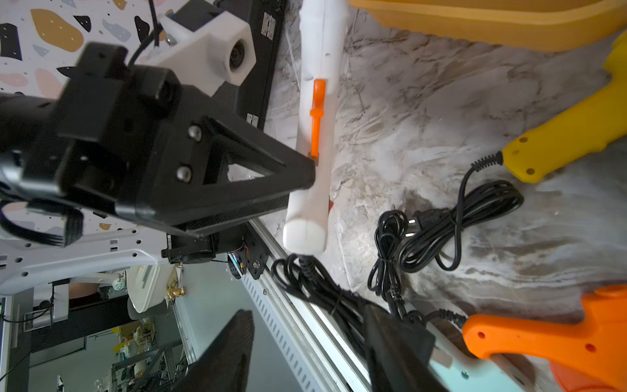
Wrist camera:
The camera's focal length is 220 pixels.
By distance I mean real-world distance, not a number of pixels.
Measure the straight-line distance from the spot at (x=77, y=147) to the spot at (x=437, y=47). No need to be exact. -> roughly 29 cm
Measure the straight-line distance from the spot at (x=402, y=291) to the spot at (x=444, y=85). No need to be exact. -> roughly 21 cm
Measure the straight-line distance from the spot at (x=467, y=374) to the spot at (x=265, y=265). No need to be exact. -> roughly 33 cm
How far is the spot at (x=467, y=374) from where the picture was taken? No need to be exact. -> roughly 18 cm
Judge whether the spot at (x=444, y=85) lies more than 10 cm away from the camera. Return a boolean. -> true
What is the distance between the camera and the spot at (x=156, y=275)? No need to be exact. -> roughly 76 cm
